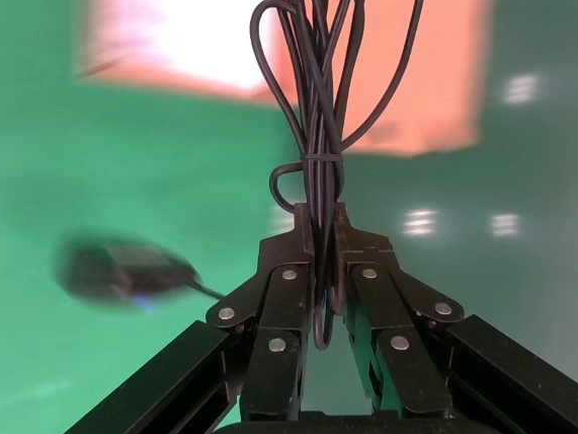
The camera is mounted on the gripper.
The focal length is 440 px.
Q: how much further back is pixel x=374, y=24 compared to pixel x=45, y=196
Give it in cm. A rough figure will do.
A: 8
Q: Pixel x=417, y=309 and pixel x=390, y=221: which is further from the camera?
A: pixel x=390, y=221
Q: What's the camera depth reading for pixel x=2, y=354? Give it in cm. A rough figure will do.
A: 33
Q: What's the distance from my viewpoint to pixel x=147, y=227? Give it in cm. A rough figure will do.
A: 38
